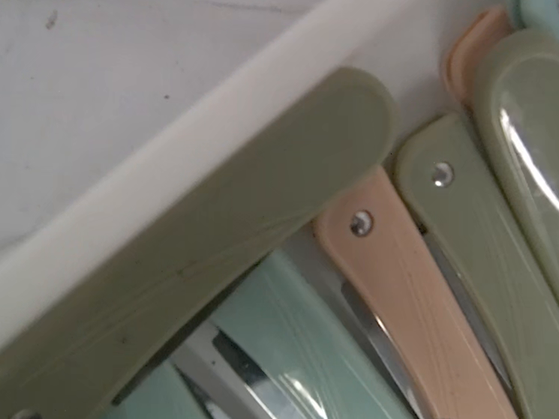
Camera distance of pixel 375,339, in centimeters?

~12.0 cm

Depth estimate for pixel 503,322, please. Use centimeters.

~12.5 cm

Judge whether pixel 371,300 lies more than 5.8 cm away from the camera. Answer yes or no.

yes

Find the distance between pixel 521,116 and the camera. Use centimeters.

~11.4 cm

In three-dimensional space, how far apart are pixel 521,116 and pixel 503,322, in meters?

~0.046 m

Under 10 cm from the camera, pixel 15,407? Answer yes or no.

yes

